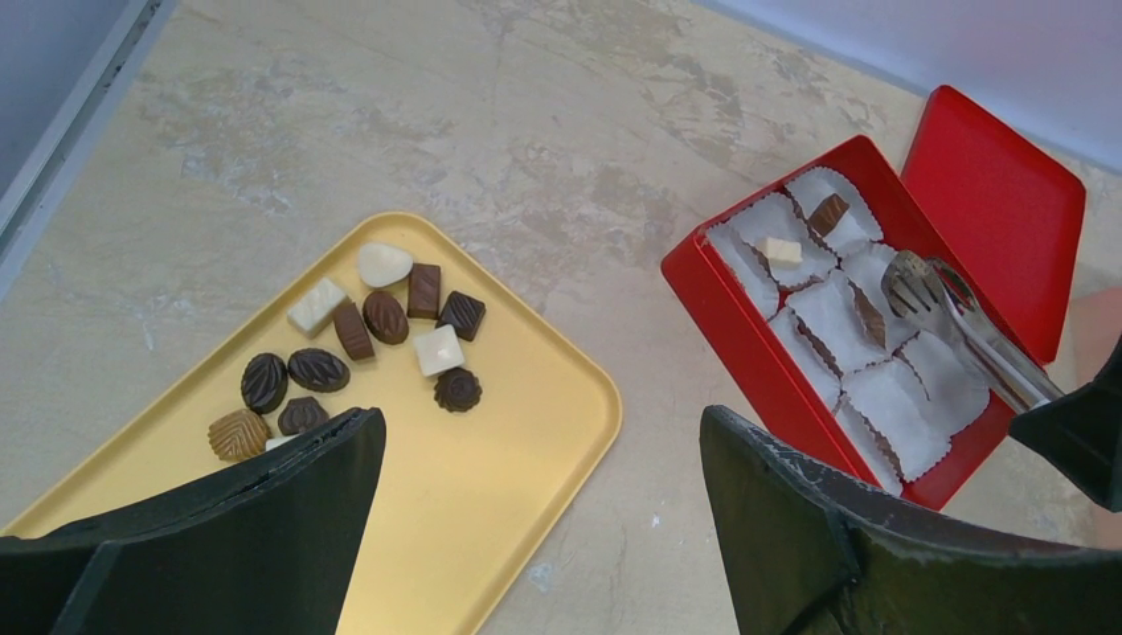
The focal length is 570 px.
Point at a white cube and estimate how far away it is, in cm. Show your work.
Pixel: (438, 344)
Edge pixels: (419, 357), (459, 343)
Size in pixels = sqrt((459 - 419)^2 + (357 - 343)^2) = 42 px
Physical size ≈ 2.6 cm
Depth = focal length * physical size / size in pixels = 570 * 2.6 / 42 = 35.3 cm
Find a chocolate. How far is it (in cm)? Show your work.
Pixel: (266, 373)
Edge pixels: (264, 353), (264, 413)
Size in pixels = 413 - 353 = 60 px
Physical size ≈ 3.4 cm
Depth = focal length * physical size / size in pixels = 570 * 3.4 / 60 = 32.3 cm
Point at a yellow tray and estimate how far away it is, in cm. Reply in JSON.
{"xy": [488, 468], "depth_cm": 35.8}
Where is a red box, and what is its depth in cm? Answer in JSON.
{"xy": [769, 377], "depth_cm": 39.4}
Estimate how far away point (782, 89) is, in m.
0.542
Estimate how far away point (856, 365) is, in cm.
44.5
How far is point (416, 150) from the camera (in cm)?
41.6
